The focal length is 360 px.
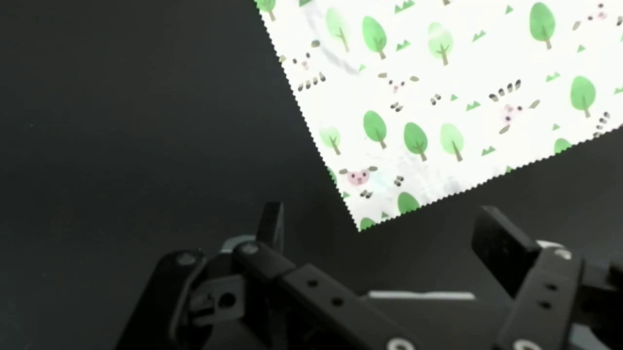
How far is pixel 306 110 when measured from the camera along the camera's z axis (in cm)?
20.8

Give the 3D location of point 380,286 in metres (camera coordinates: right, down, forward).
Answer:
(0.046, 0.076, 0.247)

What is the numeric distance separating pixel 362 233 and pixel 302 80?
104mm

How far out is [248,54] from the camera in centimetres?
20.1

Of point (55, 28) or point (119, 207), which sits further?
point (119, 207)

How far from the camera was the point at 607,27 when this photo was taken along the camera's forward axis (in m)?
0.18

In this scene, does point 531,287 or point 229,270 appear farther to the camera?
point 229,270

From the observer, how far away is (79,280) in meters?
0.27

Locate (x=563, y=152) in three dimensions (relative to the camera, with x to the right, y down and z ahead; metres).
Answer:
(0.143, -0.014, 0.204)

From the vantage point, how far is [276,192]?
0.23 m

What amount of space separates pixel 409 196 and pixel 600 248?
4.89 inches

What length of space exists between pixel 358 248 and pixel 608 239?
0.15m

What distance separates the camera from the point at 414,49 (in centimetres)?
19.0

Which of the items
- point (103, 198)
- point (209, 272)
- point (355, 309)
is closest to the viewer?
point (355, 309)

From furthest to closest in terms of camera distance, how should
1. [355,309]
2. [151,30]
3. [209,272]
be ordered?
1. [151,30]
2. [209,272]
3. [355,309]

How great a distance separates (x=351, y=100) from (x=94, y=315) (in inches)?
10.05

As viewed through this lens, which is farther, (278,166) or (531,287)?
(278,166)

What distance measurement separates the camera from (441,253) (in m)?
0.23

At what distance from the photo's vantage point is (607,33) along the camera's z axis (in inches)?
7.07

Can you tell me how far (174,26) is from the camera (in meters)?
0.20

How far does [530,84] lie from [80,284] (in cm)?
32.8

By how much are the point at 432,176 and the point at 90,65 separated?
0.21 m

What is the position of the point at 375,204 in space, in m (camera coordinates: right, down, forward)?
(0.039, 0.017, 0.225)
